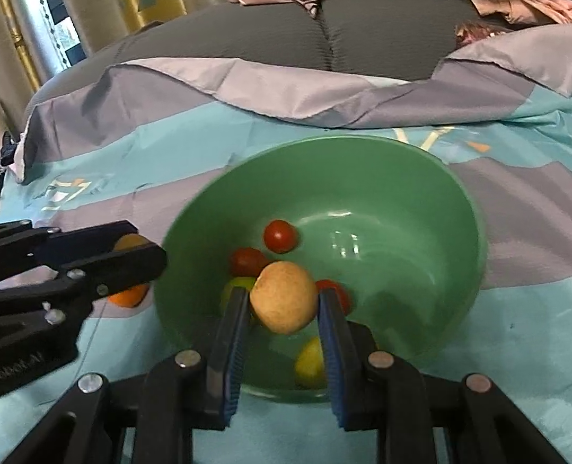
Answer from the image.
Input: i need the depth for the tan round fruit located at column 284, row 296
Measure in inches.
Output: 4.3 in
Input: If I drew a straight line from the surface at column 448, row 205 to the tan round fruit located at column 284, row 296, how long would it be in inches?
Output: 5.7 in
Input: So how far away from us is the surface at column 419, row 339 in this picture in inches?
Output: 7.6 in
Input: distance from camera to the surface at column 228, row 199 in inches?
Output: 10.3 in
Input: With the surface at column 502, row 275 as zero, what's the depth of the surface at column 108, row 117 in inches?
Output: 13.6 in
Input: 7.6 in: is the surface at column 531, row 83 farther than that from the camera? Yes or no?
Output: Yes
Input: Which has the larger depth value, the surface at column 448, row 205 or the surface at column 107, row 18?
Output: The surface at column 107, row 18
